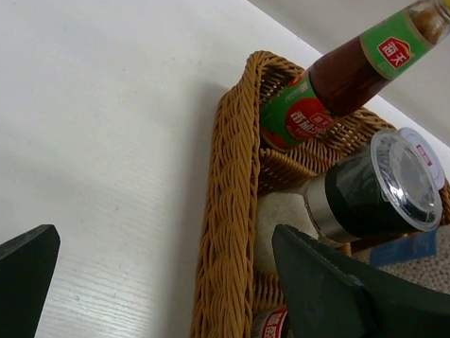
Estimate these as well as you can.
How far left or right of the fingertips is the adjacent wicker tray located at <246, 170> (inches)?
right 2.1

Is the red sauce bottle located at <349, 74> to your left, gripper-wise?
no

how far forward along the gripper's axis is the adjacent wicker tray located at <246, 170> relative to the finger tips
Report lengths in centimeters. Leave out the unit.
9.5

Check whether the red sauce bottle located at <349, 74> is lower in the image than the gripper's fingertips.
no

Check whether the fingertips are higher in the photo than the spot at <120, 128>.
no

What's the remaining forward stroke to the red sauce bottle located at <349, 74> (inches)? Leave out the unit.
6.3

